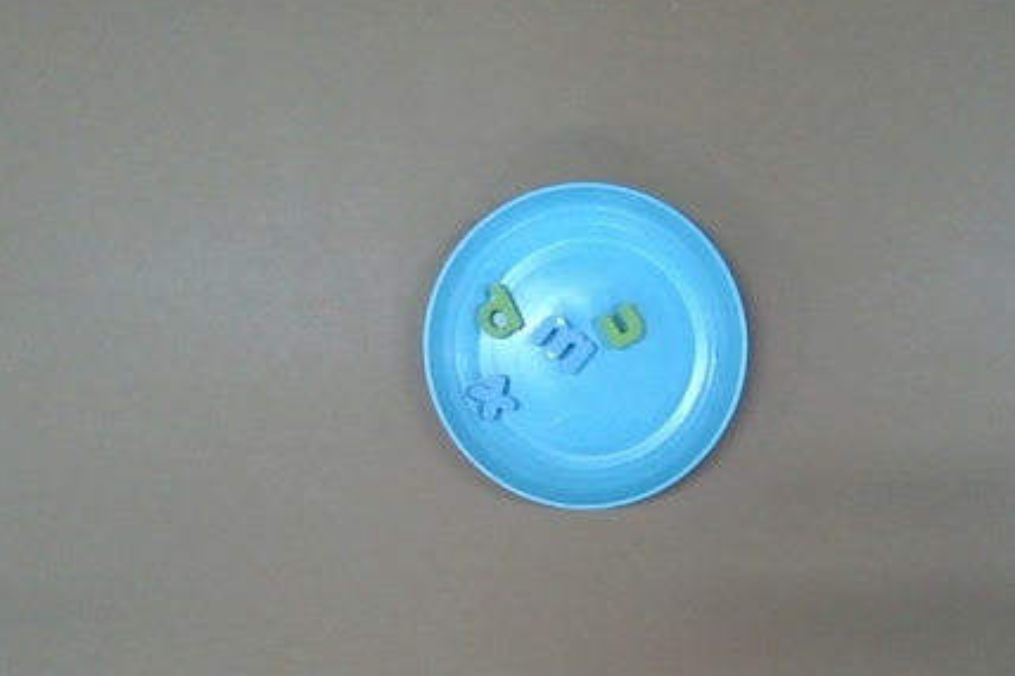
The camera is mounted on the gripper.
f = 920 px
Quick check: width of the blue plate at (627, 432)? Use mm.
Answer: 202 mm
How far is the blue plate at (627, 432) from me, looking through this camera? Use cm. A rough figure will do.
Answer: 59 cm
